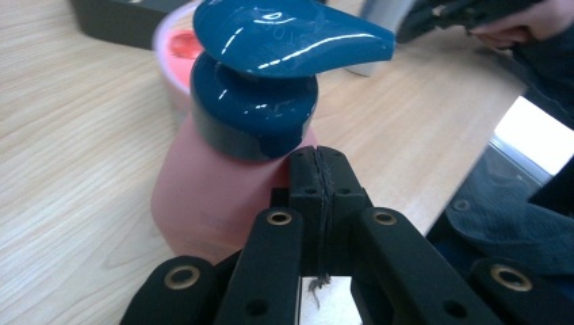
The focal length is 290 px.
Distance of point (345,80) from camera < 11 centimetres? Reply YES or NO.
NO
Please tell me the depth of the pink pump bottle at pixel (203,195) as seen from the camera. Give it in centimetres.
12.4 centimetres
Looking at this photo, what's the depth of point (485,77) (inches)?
13.1 inches
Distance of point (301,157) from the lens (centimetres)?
10.1 centimetres
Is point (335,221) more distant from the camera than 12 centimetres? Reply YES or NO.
NO
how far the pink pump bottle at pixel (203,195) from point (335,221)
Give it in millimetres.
66 millimetres
